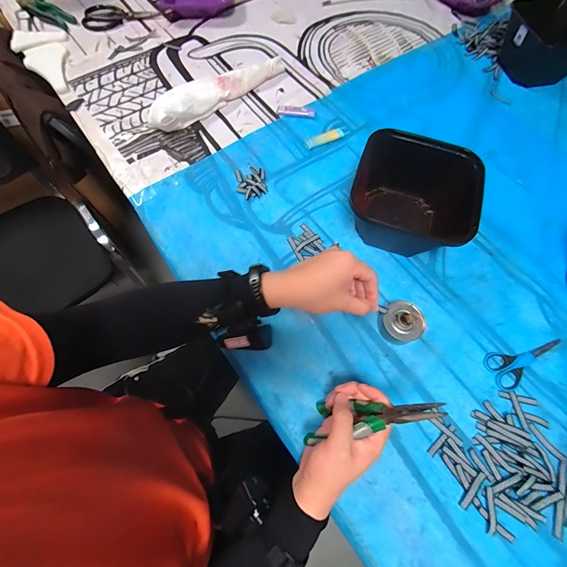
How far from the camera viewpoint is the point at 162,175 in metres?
0.583

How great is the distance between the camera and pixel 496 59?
0.747 m

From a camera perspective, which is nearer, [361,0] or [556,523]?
[556,523]

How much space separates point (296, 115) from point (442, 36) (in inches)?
19.52

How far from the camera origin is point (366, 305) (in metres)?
0.383

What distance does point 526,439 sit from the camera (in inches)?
16.13

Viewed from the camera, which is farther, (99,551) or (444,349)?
(444,349)

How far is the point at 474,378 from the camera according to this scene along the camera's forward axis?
0.446 metres

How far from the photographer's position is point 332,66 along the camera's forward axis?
73.5 centimetres

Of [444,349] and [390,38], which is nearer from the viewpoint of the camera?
[444,349]

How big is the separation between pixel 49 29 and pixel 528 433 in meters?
1.393

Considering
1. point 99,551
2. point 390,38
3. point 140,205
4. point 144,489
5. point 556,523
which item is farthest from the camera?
point 390,38

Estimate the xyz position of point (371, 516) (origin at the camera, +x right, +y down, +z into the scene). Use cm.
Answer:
(10.8, 28.6, 37.4)

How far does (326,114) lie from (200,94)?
262mm

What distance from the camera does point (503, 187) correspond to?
584mm

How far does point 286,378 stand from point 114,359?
0.763ft

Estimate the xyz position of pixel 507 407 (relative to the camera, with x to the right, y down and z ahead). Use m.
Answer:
(0.317, 0.176, 0.431)

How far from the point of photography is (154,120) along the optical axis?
0.580 metres

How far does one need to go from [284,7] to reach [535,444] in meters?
1.116

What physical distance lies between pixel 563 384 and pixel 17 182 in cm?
140.5

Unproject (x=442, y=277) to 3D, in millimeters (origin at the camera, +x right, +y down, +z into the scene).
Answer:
(266, -9, 509)

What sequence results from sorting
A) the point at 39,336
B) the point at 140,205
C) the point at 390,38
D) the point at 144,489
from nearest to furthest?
the point at 39,336
the point at 144,489
the point at 140,205
the point at 390,38

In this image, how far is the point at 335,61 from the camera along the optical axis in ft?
2.429
